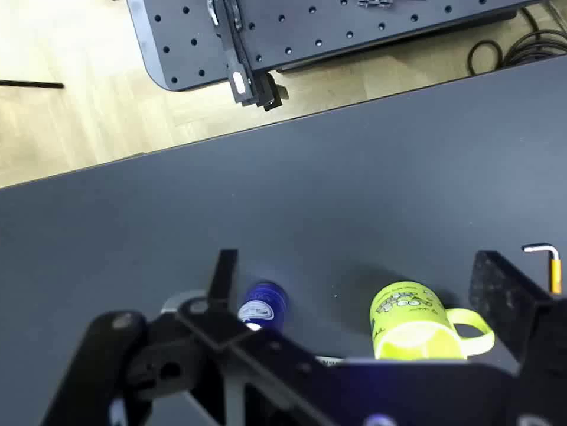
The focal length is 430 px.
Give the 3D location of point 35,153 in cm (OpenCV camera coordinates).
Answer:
(-78.8, -18.8, 136.3)

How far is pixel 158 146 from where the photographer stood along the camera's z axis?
131.4 centimetres

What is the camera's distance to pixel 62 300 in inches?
22.48

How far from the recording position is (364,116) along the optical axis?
46.6cm

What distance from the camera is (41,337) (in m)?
0.590

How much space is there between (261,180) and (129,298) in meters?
0.236

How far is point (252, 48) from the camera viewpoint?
1.418 feet

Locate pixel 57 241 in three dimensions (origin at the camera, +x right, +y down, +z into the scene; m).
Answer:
(-0.289, 0.037, 0.549)

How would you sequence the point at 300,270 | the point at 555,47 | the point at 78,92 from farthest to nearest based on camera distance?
1. the point at 78,92
2. the point at 555,47
3. the point at 300,270

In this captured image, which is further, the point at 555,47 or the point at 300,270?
the point at 555,47

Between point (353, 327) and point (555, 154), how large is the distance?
0.291 meters

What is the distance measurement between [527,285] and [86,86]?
1.389 m

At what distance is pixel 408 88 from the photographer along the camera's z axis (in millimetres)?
1164

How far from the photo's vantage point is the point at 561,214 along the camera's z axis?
46.9 centimetres

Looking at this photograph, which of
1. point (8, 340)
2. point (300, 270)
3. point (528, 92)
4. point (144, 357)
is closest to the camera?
point (144, 357)

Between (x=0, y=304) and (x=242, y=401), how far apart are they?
2.034 feet

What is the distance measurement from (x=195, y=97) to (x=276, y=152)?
0.856 m

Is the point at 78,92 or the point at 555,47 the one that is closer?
the point at 555,47

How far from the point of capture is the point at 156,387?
0.368 feet

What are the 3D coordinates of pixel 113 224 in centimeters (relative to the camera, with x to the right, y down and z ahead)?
(-21.1, 1.4, 53.4)

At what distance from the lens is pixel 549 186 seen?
18.23 inches

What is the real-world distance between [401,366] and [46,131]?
58.55 inches
